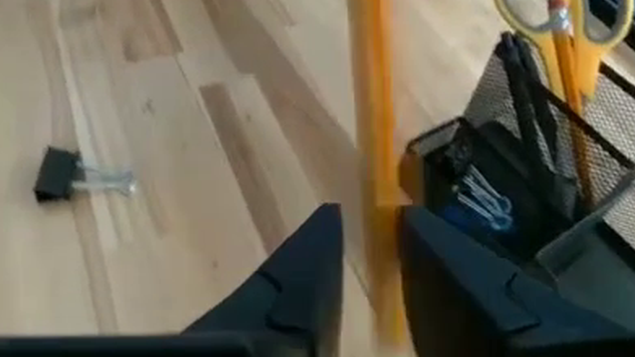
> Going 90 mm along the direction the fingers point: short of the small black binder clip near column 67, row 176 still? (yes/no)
Yes
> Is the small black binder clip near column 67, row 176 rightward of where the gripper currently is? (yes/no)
No
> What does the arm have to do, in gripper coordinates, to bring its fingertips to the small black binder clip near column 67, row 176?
165 mm to the left; 77 mm down; 189 mm forward
